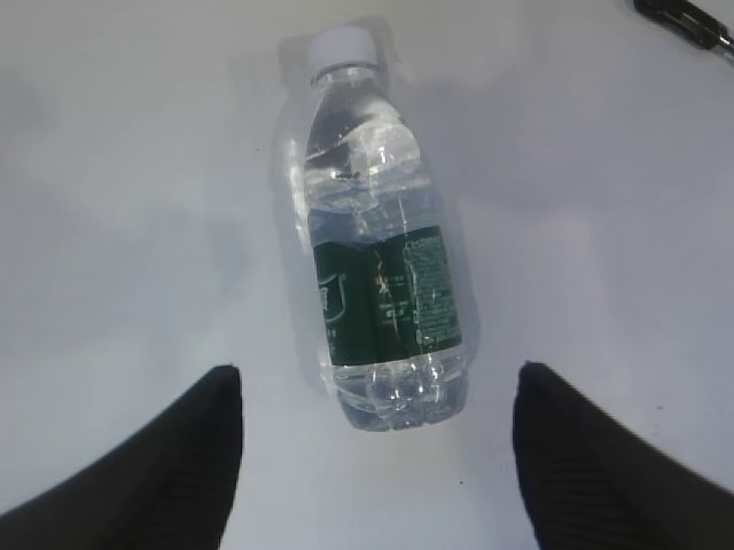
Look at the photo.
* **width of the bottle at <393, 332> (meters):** 0.057
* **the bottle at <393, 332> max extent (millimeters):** 176
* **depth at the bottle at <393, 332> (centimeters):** 23.0
